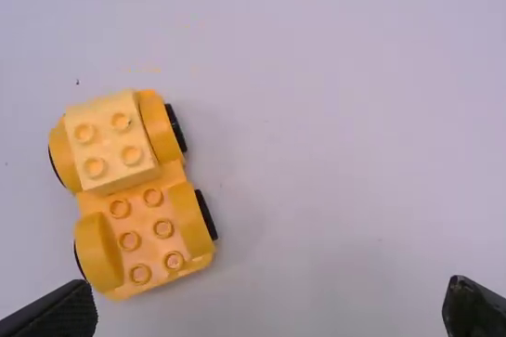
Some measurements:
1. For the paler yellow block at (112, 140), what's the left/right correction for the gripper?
68 mm left
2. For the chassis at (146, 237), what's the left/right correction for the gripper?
56 mm left
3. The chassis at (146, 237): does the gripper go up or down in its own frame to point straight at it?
down
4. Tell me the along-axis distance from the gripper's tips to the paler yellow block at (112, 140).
77 mm
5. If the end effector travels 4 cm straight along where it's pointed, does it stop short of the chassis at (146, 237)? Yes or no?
yes
